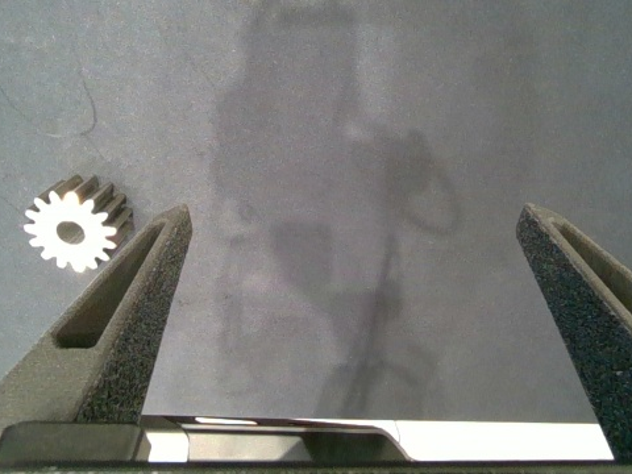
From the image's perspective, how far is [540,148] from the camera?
0.863 feet

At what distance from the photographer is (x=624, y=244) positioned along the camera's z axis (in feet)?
0.979

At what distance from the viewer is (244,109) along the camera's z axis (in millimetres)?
244

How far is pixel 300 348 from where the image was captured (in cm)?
32.5

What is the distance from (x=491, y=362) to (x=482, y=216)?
133 millimetres

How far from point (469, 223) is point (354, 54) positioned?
0.431 ft

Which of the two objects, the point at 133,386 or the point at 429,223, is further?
the point at 429,223

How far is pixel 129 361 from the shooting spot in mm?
83

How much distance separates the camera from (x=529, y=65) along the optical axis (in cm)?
24.1

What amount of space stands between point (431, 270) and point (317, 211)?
9.2cm

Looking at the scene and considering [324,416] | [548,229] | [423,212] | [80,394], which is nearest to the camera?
[80,394]

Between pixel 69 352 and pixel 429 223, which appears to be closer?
pixel 69 352

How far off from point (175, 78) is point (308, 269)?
0.144 meters

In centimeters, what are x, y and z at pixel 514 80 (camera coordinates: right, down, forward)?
(11.4, -8.9, 24.4)

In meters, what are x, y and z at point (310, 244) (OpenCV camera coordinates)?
(-0.004, 0.005, 0.285)

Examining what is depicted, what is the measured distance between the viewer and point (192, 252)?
28.4 centimetres

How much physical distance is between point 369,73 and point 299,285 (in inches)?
5.71

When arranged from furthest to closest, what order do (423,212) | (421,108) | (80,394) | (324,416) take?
1. (324,416)
2. (423,212)
3. (421,108)
4. (80,394)

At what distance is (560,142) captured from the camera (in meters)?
0.262

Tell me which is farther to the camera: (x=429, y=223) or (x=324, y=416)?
(x=324, y=416)

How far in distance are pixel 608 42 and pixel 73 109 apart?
303mm

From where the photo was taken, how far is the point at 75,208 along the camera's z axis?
23.3cm

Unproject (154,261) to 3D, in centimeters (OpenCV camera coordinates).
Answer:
(-3.7, 0.6, 9.9)
